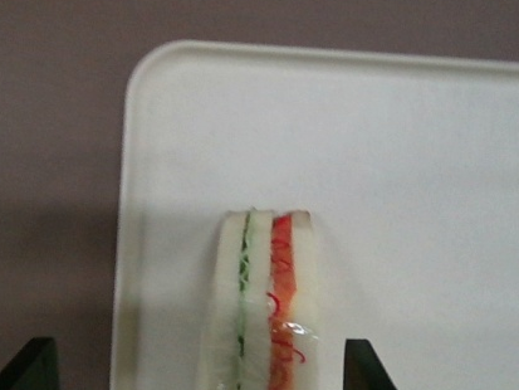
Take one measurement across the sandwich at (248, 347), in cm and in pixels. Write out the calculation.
Physical size ≈ 5.2 cm
Edges: (200, 347), (318, 347)
Size in pixels = 318 − 200 = 118 px
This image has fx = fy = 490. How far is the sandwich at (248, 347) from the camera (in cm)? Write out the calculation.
Depth = focal length × physical size ÷ size in pixels = 490 × 5.2 ÷ 118 = 21.6 cm
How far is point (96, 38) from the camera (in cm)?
27.9
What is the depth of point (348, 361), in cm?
13.9
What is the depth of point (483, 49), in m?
0.275
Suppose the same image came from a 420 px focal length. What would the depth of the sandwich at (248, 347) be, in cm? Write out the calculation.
Depth = focal length × physical size ÷ size in pixels = 420 × 5.2 ÷ 118 = 18.5 cm
